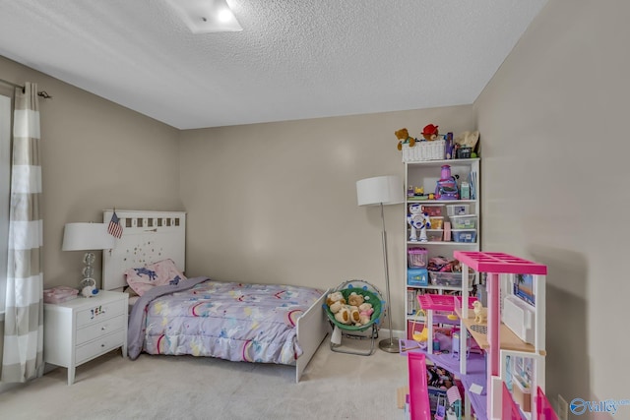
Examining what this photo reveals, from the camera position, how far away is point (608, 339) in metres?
1.11

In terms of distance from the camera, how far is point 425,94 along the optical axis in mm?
2904

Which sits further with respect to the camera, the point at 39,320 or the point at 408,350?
the point at 39,320

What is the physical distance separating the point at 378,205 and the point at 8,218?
3222mm

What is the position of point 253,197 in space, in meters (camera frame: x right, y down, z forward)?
(-0.78, -0.16, 3.83)

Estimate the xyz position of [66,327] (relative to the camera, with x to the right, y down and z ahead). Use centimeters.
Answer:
(-192, 90, 233)

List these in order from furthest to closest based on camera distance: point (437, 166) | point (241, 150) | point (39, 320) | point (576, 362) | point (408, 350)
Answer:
point (241, 150), point (437, 166), point (39, 320), point (408, 350), point (576, 362)

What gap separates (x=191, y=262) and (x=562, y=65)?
13.5 feet

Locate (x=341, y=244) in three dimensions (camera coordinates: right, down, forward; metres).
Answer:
(0.30, 0.40, 3.49)

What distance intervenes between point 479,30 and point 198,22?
1.74 m

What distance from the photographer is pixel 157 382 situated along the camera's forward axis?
2395 mm

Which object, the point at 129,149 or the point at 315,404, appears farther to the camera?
the point at 129,149

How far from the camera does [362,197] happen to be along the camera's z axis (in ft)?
9.93

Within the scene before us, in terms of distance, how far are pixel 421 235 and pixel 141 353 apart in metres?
2.91

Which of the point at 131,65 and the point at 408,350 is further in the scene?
the point at 131,65

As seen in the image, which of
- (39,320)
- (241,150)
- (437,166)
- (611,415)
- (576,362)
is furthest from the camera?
(241,150)

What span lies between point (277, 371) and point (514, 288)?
6.46 feet

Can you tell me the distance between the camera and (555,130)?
4.79ft

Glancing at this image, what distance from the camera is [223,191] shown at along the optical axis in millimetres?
3949

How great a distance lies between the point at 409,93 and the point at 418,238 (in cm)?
140

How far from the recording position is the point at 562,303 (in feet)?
4.66

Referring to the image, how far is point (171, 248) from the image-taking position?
12.5 feet

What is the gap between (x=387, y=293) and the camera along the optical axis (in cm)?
322
